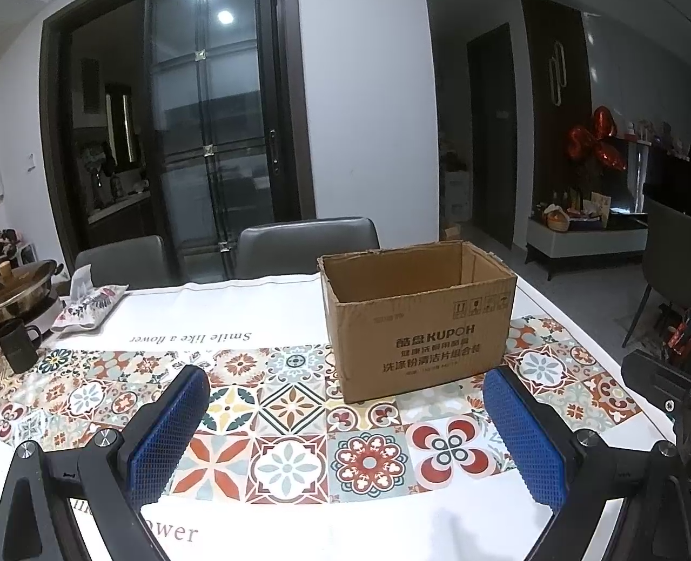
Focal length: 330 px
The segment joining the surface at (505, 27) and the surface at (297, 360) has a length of 3.1 meters.
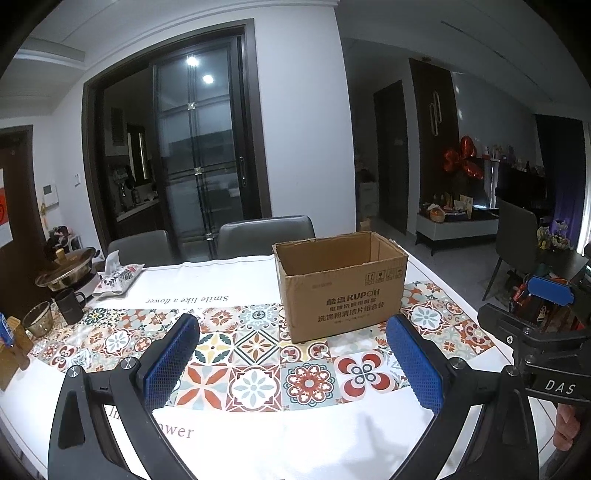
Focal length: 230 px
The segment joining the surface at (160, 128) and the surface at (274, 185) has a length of 1.0 meters.
